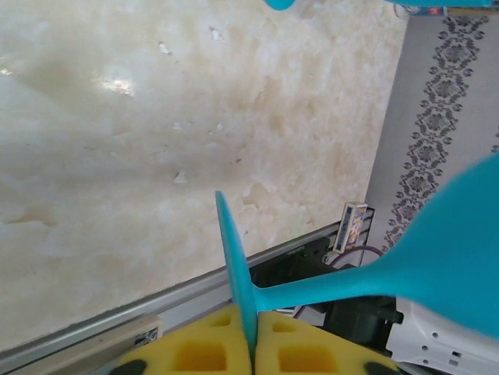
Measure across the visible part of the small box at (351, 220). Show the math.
Physical size ≈ 8.8 cm
Endpoints: (343, 252), (357, 202)
Size in pixels = √((357 − 343)² + (252 − 202)²) = 52 px
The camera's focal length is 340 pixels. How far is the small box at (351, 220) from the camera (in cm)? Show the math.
Distance = focal length × physical size ÷ size in pixels = 340 × 8.8 ÷ 52 = 57.5 cm
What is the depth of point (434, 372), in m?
0.595
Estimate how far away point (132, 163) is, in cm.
24.0
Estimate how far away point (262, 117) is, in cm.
33.9
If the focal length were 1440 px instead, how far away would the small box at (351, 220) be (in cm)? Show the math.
Distance = focal length × physical size ÷ size in pixels = 1440 × 8.8 ÷ 52 = 243.7 cm
